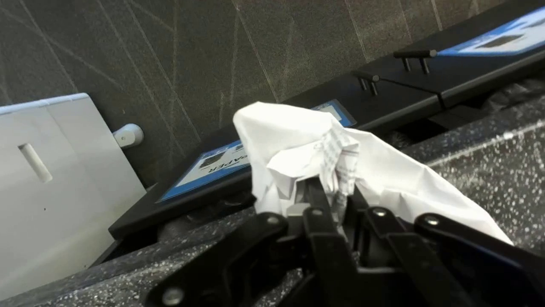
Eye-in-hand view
### Where along the depth axis is point (294,139), counting from the camera, in m? Return JSON.
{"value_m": 0.173}

### Would you say point (96,228) is behind point (507,33), depth-wise, from the camera's view? Return JSON.
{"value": true}

### depth from camera for point (236,86)
Answer in m. Return JSON.
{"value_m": 1.023}

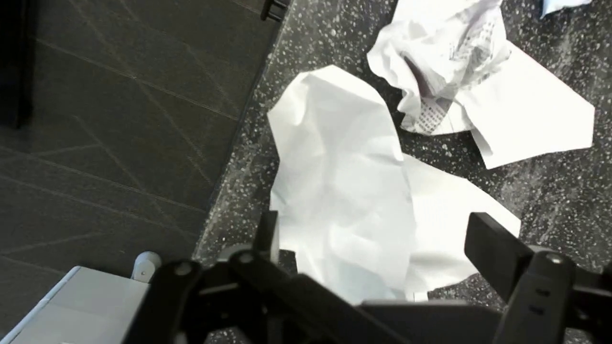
### Where along the depth axis is point (537,81), counting from the camera, in m? Return JSON.
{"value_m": 0.227}

### Would you say point (543,34) is behind point (181,111), depth-wise, from the camera's view? Return JSON.
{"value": false}

### depth from camera for point (39,118)
Answer in m. Return JSON.
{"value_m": 0.952}

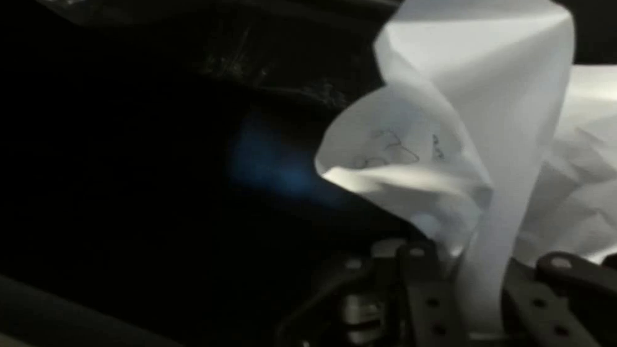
### Where along the depth axis is point (518,179), counting from the camera, in m? Return JSON.
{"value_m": 0.118}

### Would you say point (453,337) is behind point (473,298), depth-wise, from the camera's view? Return JSON.
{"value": false}

### depth from camera for point (315,322)
Answer in m. Return JSON.
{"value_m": 0.111}

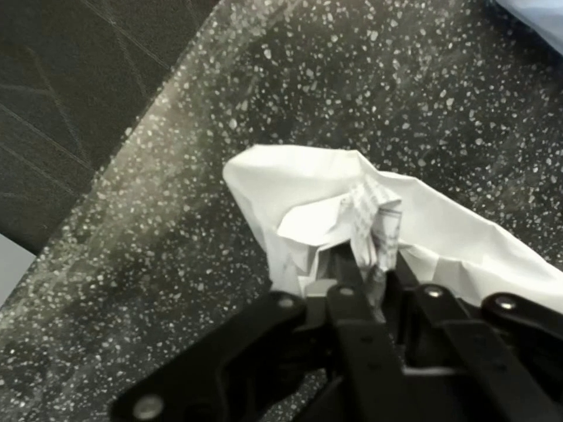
### Where along the depth axis is point (502,238), counting from the camera, in m? Return JSON.
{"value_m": 0.164}

### Would you say point (459,275) is behind point (221,221), depth-wise, from the camera's view? Return JSON.
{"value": false}

### depth from camera for point (475,72)
Answer in m. Return JSON.
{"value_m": 0.177}

